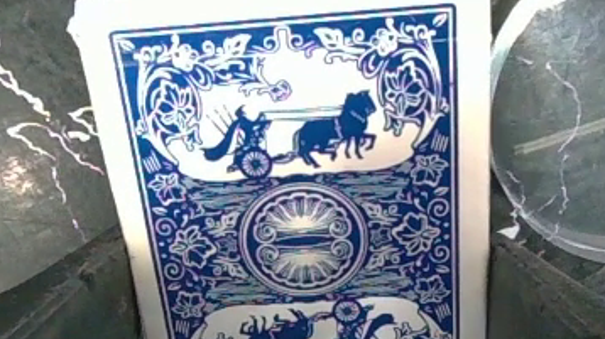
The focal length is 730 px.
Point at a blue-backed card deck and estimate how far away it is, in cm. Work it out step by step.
Position in the image: (288, 80)
Edges: (117, 210), (487, 188)
Size in the image = sqrt((487 - 117)^2 + (210 - 188)^2) = 371 px
Actual size: about 6.0 cm
Depth = focal length * actual size / size in the image = 730 * 6.0 / 371 = 11.8 cm
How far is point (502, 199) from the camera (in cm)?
14.6
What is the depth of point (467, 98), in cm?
10.9
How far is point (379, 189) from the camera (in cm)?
11.6
